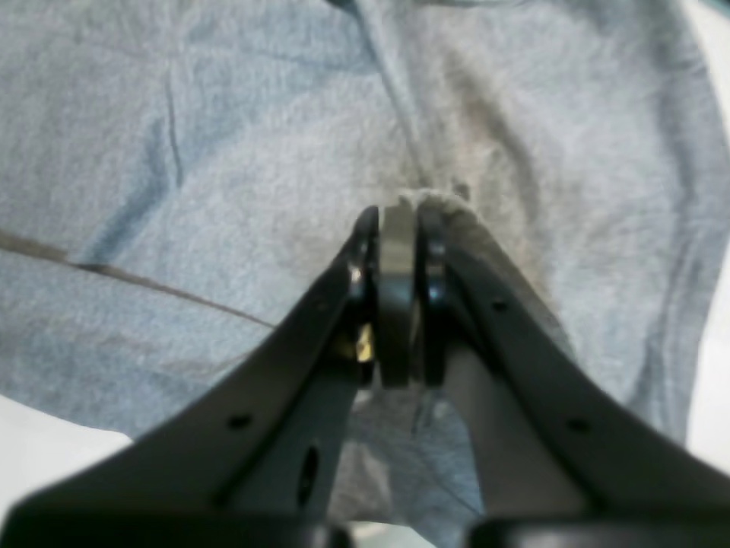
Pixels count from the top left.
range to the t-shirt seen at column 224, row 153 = 276 mm
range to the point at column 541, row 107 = 222 mm
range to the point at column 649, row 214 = 211 mm
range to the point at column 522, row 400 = 59 mm
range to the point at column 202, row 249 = 279 mm
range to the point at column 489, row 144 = 230 mm
